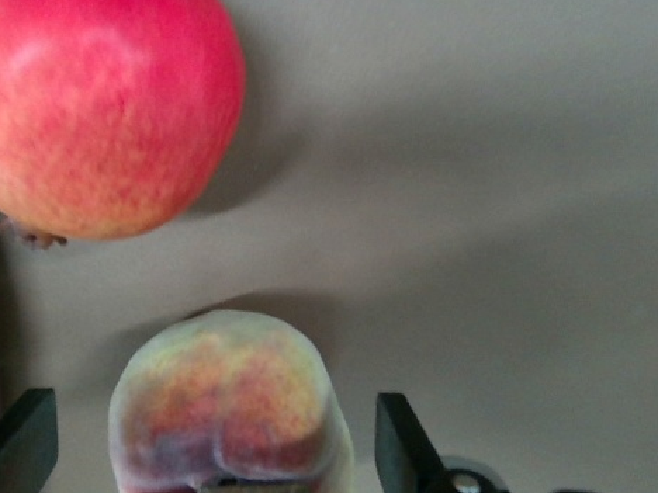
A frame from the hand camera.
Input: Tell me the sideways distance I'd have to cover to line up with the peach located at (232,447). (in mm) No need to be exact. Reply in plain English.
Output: Probably 4 mm right.
